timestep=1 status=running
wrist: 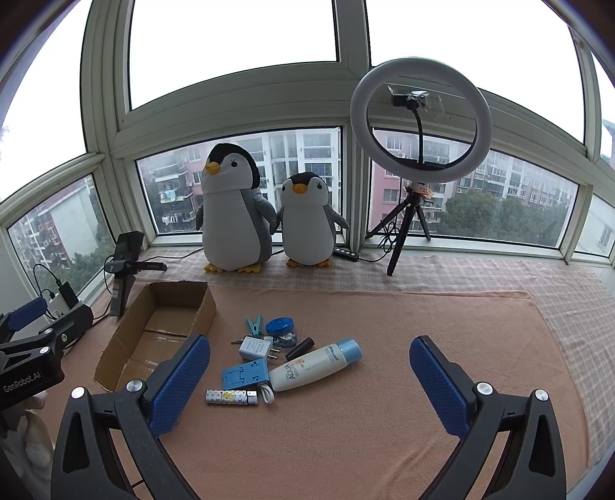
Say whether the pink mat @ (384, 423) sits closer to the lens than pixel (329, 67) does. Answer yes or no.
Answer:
yes
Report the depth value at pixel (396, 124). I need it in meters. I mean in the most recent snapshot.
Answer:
Pixel (396, 124) appears at a camera distance of 0.411 m.
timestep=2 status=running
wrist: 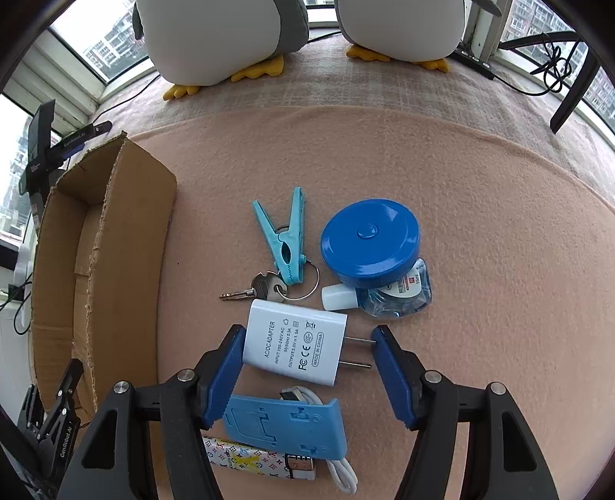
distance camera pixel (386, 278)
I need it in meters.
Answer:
The depth of pixel (386, 278) is 0.100 m.
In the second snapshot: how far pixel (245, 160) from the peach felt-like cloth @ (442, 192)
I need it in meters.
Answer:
The straight-line distance between pixel (245, 160) and the peach felt-like cloth @ (442, 192) is 0.134 m.
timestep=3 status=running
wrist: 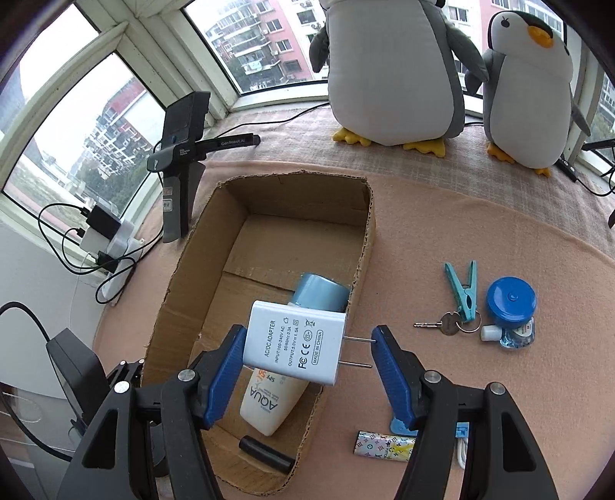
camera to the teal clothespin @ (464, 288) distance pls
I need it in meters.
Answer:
In camera coordinates, the teal clothespin @ (464, 288) has a depth of 0.169 m.
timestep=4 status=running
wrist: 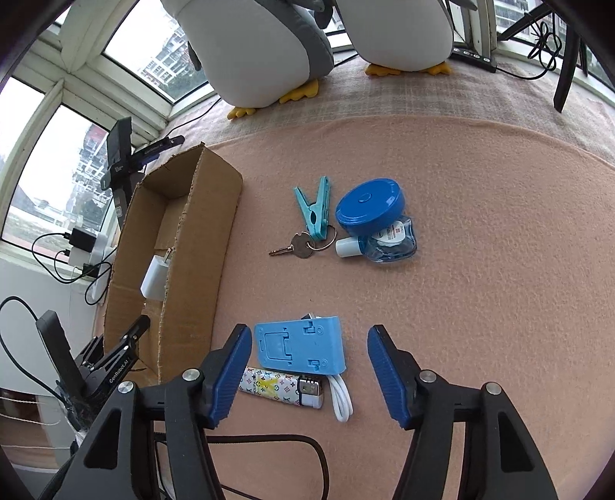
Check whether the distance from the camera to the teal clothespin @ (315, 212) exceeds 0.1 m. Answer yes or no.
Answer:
yes
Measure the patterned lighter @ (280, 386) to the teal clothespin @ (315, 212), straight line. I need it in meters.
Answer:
The 3D distance between the patterned lighter @ (280, 386) and the teal clothespin @ (315, 212) comes to 0.132 m.
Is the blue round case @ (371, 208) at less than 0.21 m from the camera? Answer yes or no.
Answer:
yes
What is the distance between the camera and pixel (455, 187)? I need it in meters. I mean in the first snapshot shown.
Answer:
The estimated depth of pixel (455, 187) from the camera is 0.522 m.
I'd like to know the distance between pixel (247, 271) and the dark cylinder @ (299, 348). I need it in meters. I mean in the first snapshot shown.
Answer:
As the crow flies, pixel (247, 271) to the dark cylinder @ (299, 348) is 0.262 m.
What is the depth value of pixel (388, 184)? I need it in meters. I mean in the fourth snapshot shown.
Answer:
The distance from the camera to pixel (388, 184) is 0.147 m.
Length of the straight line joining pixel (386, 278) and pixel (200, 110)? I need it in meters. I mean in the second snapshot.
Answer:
Measured point to point, pixel (386, 278) and pixel (200, 110) are 0.226 m apart.
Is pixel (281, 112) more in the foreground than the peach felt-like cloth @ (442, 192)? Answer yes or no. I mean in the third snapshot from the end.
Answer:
no
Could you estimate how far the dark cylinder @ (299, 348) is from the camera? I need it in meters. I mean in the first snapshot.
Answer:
Relative to the camera, the dark cylinder @ (299, 348) sits at a depth of 0.359 m.
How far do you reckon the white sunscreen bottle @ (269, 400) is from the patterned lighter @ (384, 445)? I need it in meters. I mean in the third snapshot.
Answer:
distance from the white sunscreen bottle @ (269, 400) to the patterned lighter @ (384, 445) is roughly 0.101 m
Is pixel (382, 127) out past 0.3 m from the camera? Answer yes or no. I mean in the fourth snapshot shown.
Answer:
no
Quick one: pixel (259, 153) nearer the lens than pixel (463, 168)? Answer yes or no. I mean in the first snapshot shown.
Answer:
no
